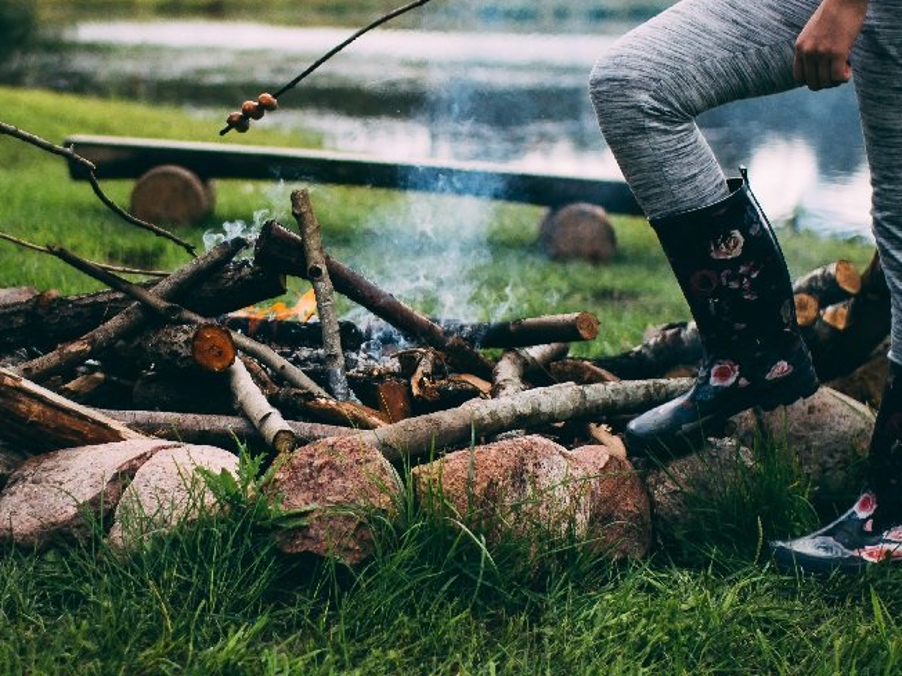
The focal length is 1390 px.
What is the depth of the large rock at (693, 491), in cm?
311.9
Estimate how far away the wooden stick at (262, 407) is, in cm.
326.4
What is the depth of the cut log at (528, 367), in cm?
377.1
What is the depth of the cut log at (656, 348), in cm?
387.1
